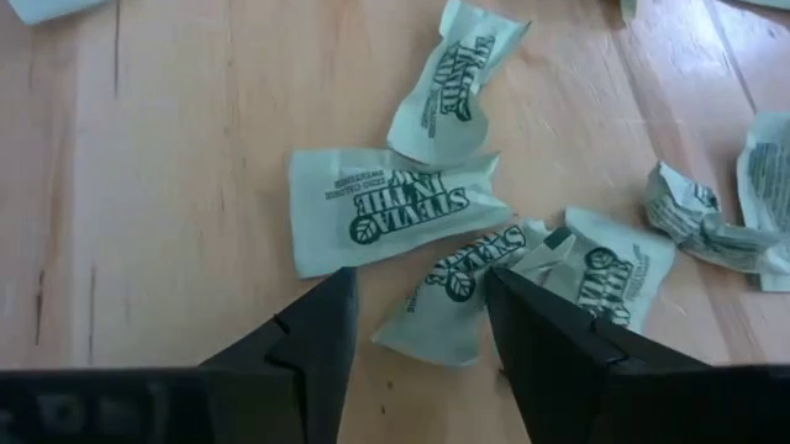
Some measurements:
how far is the pale green-and-white packet @ (377, 204) away from the gripper tips
I need it in millimeters. Digits only.
=> 27
